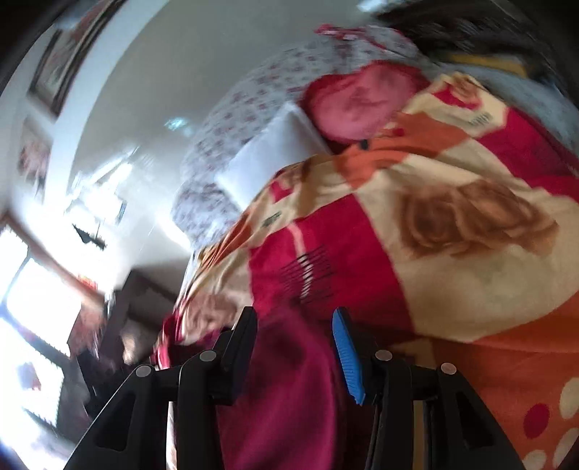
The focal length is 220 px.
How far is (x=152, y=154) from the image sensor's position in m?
1.04

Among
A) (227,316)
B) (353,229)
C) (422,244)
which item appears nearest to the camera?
(422,244)

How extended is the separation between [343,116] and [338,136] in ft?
0.23

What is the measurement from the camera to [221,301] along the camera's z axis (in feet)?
1.52

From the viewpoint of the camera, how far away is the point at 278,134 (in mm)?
652

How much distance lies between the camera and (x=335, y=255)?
0.33 meters

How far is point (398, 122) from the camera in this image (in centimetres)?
37.6

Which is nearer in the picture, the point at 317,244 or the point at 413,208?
the point at 413,208

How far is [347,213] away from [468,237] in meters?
0.19

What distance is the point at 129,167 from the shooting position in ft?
3.49

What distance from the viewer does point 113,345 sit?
1.11 m

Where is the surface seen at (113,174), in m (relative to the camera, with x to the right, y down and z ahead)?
(-1.193, -0.553, 1.069)

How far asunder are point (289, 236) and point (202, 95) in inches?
40.15

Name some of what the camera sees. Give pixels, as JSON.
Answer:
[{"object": "maroon garment", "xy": [290, 391]}]

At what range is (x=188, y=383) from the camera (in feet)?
0.20

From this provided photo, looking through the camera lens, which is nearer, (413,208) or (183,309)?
(413,208)

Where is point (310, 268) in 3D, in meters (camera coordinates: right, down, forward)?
(0.032, 0.019, 0.361)

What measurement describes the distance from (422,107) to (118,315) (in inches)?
78.75
